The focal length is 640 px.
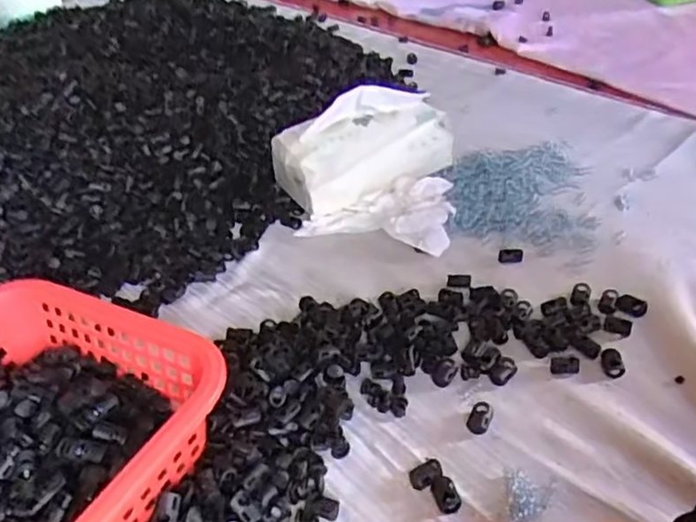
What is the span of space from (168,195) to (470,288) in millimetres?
298

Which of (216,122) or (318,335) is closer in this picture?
(318,335)

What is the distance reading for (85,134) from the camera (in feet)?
2.051

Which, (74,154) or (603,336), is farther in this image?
(74,154)

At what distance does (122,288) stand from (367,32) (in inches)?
22.89

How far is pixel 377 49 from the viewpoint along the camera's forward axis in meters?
0.894

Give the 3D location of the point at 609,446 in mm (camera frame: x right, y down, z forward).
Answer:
(164, 116, 392)

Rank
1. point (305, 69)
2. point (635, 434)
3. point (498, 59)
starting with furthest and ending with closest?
1. point (498, 59)
2. point (305, 69)
3. point (635, 434)

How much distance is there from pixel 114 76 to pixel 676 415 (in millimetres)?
598

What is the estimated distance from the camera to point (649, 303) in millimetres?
481

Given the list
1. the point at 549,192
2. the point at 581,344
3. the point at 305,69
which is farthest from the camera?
the point at 305,69

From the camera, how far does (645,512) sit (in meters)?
0.355

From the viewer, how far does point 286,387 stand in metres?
0.428

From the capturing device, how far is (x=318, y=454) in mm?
410

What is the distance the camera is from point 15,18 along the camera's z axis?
1.152 meters

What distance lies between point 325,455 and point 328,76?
46.8 cm

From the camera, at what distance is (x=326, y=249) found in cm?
56.3

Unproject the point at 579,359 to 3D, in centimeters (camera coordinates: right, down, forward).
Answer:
(16.3, 6.9, 44.2)

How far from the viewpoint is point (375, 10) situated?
102.7 centimetres

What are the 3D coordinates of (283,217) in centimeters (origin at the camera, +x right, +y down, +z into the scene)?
(-6.1, -4.2, 61.8)

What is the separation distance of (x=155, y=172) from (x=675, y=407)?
485 mm

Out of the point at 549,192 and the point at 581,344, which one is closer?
the point at 581,344

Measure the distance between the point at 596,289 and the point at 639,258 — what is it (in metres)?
0.058
